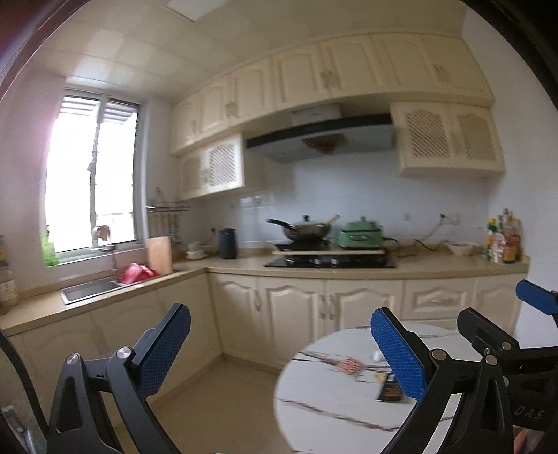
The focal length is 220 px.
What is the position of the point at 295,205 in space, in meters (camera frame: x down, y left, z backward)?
(-0.312, -0.128, -1.762)

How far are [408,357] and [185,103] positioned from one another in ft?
7.849

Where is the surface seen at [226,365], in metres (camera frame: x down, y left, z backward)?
(0.877, 0.387, -1.397)

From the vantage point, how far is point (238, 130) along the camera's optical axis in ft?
5.109

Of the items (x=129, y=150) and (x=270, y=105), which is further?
(x=129, y=150)

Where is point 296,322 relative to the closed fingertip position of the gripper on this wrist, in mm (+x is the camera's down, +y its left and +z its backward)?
(428, -101, -1123)

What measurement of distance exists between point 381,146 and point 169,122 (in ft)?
6.485

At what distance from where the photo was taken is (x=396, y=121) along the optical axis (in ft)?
3.507

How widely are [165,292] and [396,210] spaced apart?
1634 millimetres

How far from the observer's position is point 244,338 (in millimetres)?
1453

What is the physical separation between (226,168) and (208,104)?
2.145 feet

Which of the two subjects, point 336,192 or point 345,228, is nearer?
point 345,228

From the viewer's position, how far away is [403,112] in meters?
1.036

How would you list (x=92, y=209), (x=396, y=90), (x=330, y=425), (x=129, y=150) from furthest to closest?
(x=129, y=150) → (x=92, y=209) → (x=396, y=90) → (x=330, y=425)

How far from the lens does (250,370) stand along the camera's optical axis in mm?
1340

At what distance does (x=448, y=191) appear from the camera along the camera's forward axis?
3.986 ft

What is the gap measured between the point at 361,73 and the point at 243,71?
0.958 meters

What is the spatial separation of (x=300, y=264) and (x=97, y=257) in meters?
1.421

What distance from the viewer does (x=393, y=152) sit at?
4.492 ft

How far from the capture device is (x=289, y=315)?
1268 millimetres

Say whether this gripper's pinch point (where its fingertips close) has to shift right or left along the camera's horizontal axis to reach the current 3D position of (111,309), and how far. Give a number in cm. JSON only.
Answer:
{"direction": "left", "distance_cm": 84.6}

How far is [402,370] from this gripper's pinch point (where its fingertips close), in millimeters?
81

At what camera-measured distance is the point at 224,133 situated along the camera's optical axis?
5.193 feet

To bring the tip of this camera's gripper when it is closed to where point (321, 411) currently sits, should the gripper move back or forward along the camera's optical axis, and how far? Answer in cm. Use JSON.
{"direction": "forward", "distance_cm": 11.5}

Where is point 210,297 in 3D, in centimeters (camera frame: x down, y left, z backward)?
(38.6, 50.9, -151.5)

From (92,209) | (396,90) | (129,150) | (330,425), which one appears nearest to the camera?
(330,425)

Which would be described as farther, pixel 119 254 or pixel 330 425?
pixel 119 254
